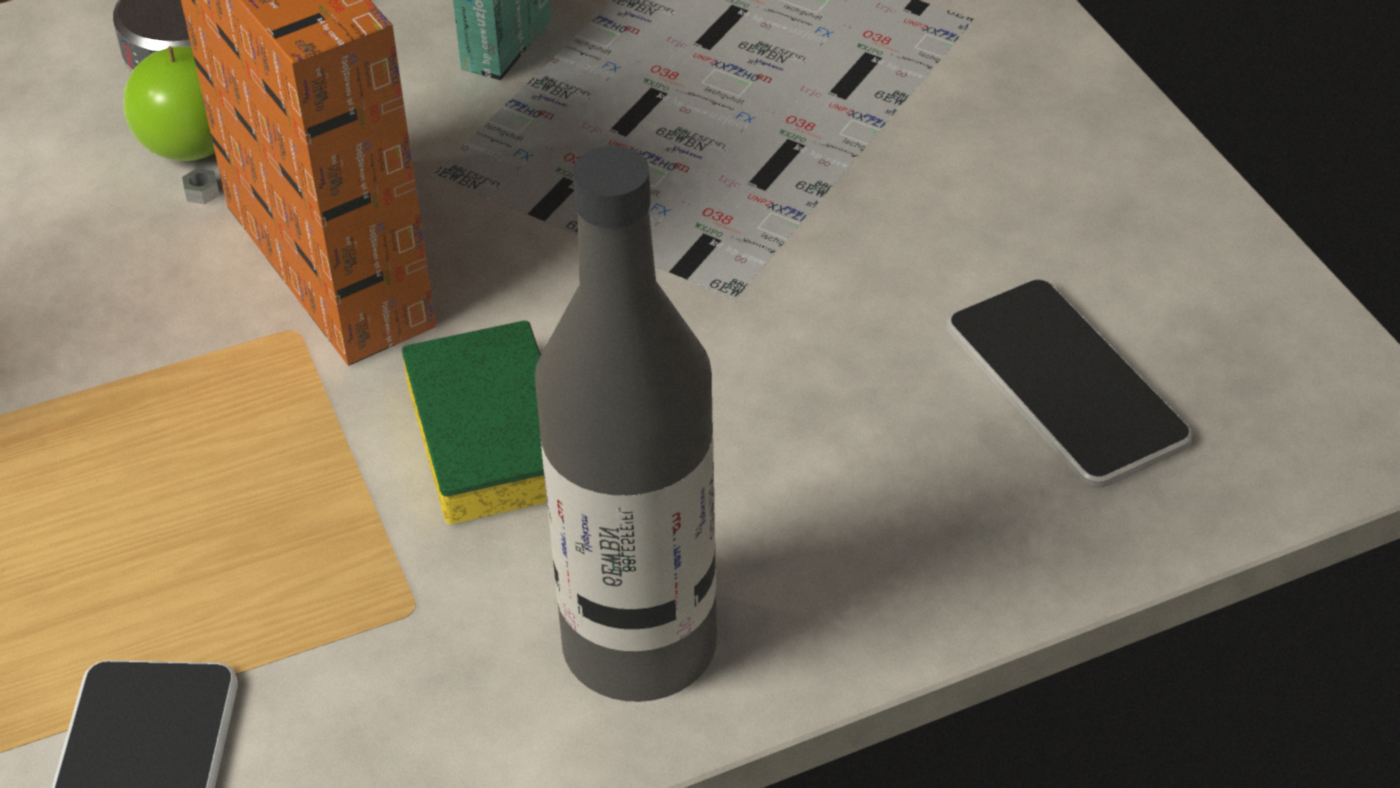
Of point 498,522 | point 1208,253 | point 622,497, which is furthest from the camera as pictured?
point 1208,253

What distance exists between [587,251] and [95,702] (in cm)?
35.9

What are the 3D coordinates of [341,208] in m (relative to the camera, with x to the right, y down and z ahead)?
(-0.184, -0.095, 1.167)

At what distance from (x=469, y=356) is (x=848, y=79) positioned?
1.118 ft

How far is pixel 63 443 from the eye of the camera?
3.959ft

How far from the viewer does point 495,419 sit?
1175 mm

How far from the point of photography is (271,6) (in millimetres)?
1122

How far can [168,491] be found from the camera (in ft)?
3.88

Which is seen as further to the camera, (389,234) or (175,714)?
(389,234)

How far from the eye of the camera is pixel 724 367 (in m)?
1.24

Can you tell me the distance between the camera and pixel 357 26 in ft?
3.64

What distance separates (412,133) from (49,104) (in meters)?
0.23

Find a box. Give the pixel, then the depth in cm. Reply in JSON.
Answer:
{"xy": [319, 159], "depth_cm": 113.8}

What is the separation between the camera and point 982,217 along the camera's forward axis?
131.8 cm

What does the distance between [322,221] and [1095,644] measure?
0.45 meters

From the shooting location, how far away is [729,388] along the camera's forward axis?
4.025 feet

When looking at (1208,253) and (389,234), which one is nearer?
(389,234)

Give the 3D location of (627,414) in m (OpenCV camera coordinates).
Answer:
(-0.030, 0.009, 0.946)
